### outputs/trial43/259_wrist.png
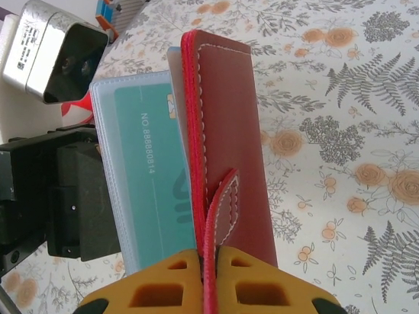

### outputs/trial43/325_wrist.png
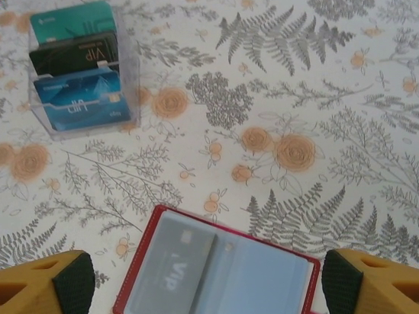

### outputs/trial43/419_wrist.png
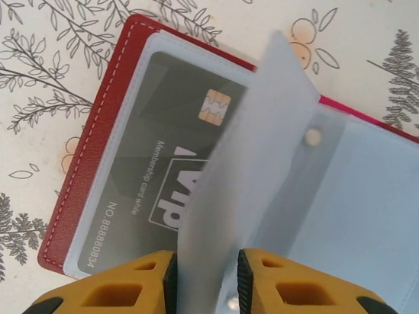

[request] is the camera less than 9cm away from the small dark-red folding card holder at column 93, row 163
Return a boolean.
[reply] false
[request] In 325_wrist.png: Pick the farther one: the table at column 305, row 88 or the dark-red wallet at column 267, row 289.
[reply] the table
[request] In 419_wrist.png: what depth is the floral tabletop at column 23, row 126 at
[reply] 11.7cm
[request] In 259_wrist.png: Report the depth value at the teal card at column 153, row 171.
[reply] 13.4cm
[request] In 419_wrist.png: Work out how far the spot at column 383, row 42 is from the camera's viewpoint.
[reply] 11.3cm
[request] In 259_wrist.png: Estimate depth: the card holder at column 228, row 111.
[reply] 10.5cm
